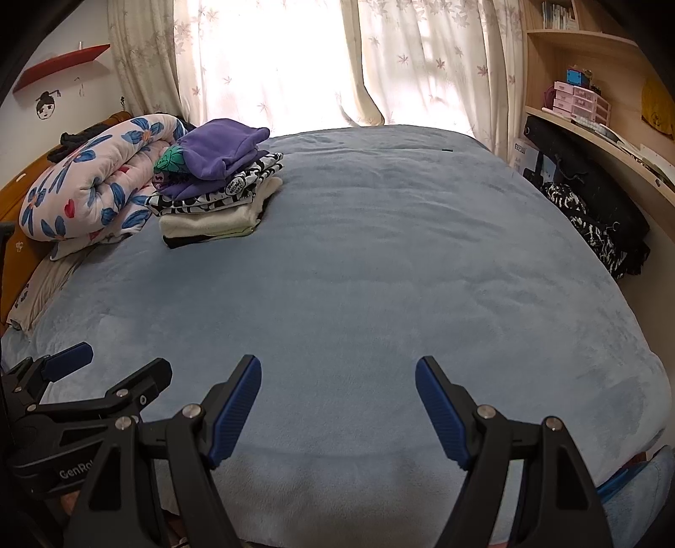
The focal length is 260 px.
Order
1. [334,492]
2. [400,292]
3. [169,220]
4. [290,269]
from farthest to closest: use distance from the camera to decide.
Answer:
[169,220] → [290,269] → [400,292] → [334,492]

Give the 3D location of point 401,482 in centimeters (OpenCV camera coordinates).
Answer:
(6.2, 18.8, 19.5)

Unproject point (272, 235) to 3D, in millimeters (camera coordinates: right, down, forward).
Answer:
(-139, -117, 522)

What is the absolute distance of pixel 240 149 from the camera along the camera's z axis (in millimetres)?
498

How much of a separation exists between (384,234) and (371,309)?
188mm

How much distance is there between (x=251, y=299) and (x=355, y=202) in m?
0.337

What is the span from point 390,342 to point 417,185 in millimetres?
482

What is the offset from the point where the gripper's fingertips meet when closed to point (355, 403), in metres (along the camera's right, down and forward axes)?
(0.018, 0.088, 0.136)

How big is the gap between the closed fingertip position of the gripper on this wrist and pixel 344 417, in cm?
16.0

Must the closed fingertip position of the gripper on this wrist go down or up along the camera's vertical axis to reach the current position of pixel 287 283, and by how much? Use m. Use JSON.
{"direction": "up", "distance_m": 0.049}

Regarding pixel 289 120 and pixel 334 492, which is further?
pixel 289 120

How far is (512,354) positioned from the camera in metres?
0.277

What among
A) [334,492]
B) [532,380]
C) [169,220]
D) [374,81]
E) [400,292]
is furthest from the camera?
[374,81]

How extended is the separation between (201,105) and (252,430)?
1.524 m

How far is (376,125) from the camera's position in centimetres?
110.7

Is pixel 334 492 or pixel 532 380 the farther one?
pixel 532 380

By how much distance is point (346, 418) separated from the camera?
25.3 centimetres

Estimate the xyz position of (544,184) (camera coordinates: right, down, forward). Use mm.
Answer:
(925, -478, 803)

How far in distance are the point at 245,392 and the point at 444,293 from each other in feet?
1.123

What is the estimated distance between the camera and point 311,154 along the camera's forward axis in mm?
821

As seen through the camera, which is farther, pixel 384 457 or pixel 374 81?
pixel 374 81

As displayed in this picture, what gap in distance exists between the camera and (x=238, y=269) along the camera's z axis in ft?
1.482

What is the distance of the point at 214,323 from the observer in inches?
14.35

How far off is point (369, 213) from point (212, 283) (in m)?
0.353

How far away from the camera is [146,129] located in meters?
0.589

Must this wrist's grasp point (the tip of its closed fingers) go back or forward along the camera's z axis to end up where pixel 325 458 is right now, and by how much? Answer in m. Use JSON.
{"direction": "forward", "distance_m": 0.092}

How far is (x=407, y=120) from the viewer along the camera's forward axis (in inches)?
42.40
